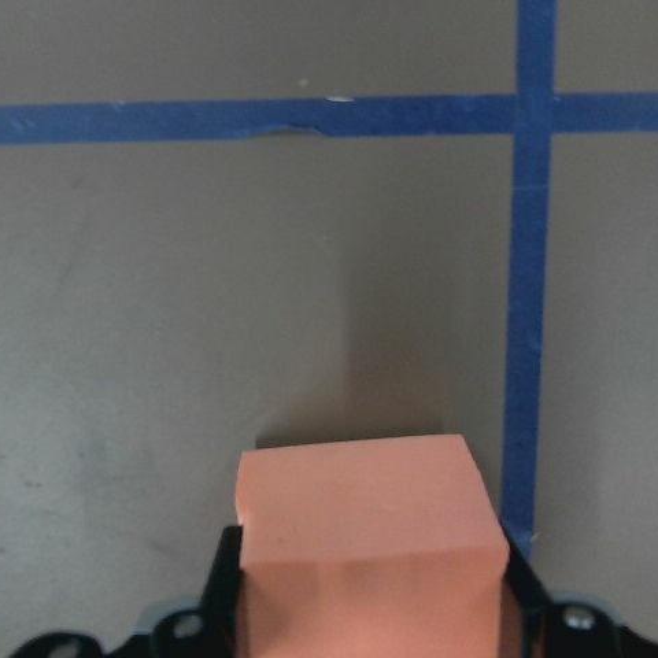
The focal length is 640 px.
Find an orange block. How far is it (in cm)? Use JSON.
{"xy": [374, 555], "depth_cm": 13.1}
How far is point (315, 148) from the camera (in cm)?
16.8
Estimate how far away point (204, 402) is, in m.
0.18
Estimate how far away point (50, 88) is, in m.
0.17
